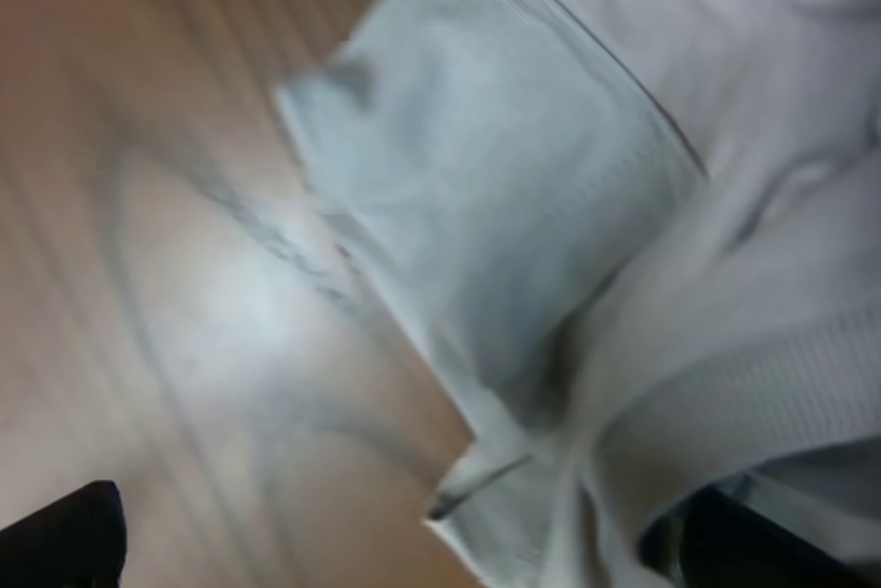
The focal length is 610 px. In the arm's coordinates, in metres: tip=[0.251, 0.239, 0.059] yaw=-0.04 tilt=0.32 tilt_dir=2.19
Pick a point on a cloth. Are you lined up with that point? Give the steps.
Cloth: pixel (658, 177)
Where the gripper would land: (455, 404)
Error right in the picture ≈ 0.046 m
Error up in the picture ≈ 0.058 m
Picture right, in the arm's axes = (cos(yaw), sin(yaw)) = (cos(-0.04), sin(-0.04)) = (0.999, -0.040)
Picture up, in the arm's axes = (-sin(yaw), cos(yaw)) = (0.040, 0.999)
Move = error right × picture right + error up × picture up = 0.046 × (0.999, -0.040) + 0.058 × (0.040, 0.999) = (0.048, 0.056) m
Target = tip + move = (0.251, 0.239) + (0.048, 0.056) = (0.299, 0.295) m
Distance to move = √(0.048² + 0.056²) = 0.074 m
Lined up (within 0.02 m)? 0.074 ≥ 0.02, so no
